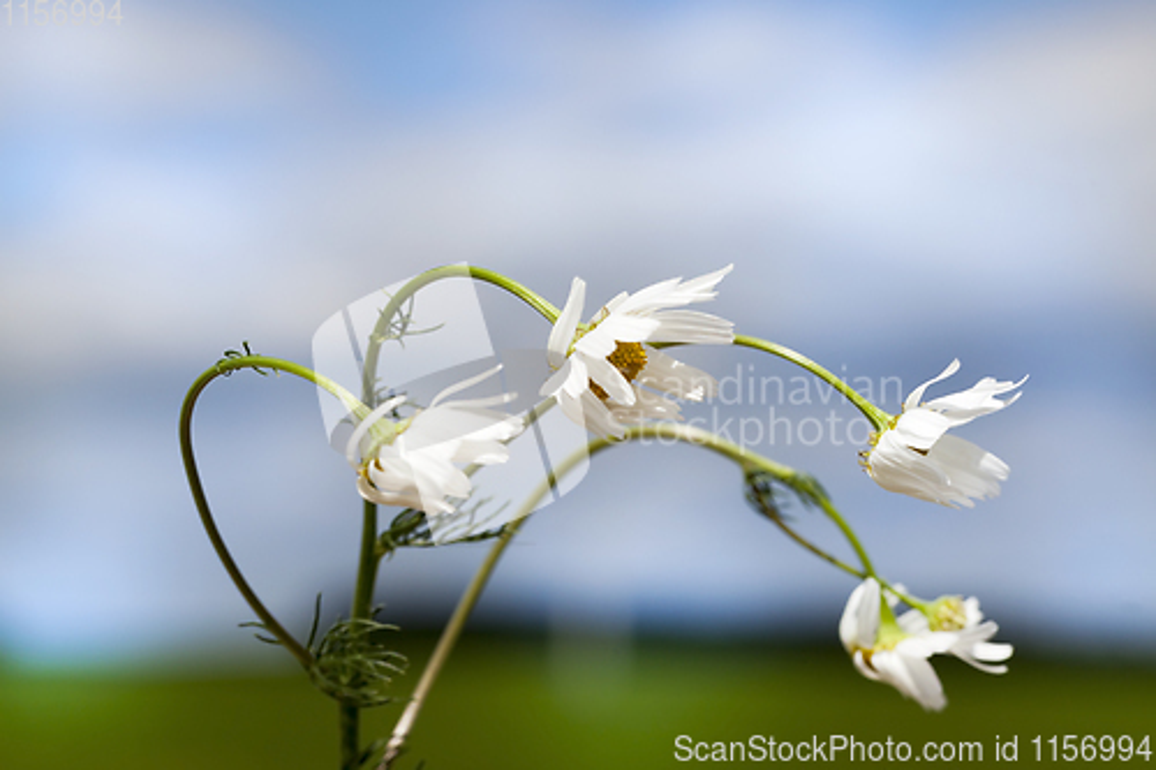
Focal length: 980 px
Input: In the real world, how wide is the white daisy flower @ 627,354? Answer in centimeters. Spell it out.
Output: four centimetres
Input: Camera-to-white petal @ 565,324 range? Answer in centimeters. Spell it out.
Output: seventeen centimetres
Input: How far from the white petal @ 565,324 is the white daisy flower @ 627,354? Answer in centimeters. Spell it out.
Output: two centimetres
